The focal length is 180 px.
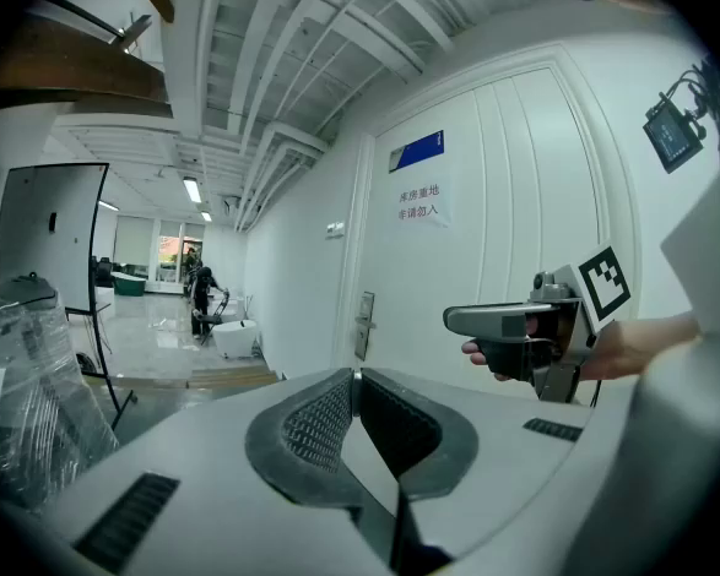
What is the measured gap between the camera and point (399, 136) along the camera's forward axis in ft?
2.463

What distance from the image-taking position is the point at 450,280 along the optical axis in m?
0.581

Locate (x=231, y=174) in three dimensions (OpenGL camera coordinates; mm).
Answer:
(-1991, 1749, -2222)

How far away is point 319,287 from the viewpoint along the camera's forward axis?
4.156ft

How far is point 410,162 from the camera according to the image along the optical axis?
2.310 ft

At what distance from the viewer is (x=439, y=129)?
58.3 cm

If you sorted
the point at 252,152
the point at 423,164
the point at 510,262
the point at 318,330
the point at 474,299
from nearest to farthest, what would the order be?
the point at 510,262
the point at 474,299
the point at 423,164
the point at 318,330
the point at 252,152

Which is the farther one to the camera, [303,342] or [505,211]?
[303,342]

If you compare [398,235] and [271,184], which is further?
[271,184]

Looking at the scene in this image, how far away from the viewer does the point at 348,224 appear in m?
0.985

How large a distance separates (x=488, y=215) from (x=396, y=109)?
768 millimetres

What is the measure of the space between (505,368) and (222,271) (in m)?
5.156

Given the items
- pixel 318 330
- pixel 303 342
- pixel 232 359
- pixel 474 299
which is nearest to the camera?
pixel 474 299

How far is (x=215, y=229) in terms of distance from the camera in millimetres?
3559

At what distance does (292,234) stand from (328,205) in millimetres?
730

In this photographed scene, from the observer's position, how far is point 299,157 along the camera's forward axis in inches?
58.34

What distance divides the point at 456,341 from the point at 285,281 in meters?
1.750

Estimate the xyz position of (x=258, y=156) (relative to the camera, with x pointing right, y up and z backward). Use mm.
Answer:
(-963, 1249, -1383)

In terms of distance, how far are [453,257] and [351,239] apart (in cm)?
55.6

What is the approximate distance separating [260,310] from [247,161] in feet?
7.673

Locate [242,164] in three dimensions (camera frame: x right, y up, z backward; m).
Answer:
(-1.667, 1.743, -2.042)

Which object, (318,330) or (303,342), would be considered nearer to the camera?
(318,330)

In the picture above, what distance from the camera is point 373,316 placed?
854 millimetres
